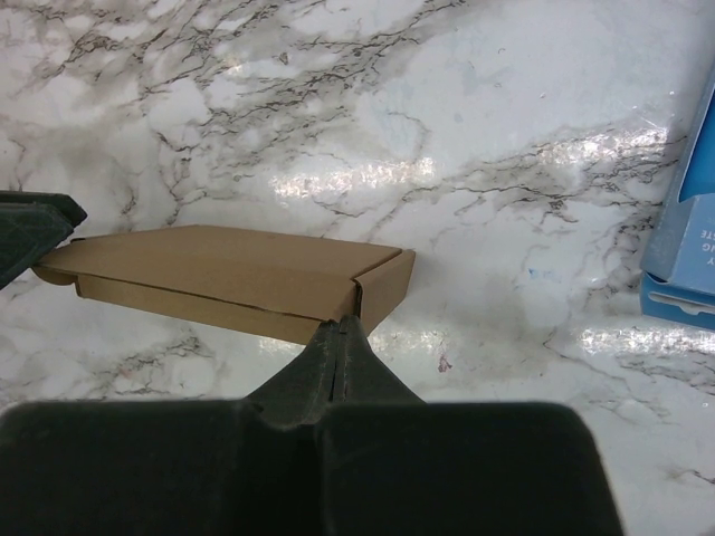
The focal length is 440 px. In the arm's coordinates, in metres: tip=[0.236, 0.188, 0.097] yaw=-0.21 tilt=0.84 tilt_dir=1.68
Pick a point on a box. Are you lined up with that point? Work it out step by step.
Box: at (251, 281)
Spot straight below the gripper: (379, 307)
Gap right in the image ≈ -0.038 m
Gap up in the image ≈ 0.014 m
Image right, in the arm's axes = (cos(yaw), sin(yaw)) = (cos(-0.21), sin(-0.21)) = (0.978, -0.208)
Image up, in the arm's axes = (-sin(yaw), cos(yaw)) = (0.208, 0.978)
Move = gap right * image right + gap up * image up = -0.038 * (0.978, -0.208) + 0.014 * (0.208, 0.978) = (-0.034, 0.022) m
New position = tip + move = (0.236, 0.188) + (-0.034, 0.022) = (0.202, 0.210) m
Length of the move = sqrt((-0.034)^2 + 0.022^2) = 0.040 m
Lined up (within 0.02 m)? 0.040 >= 0.02, so no
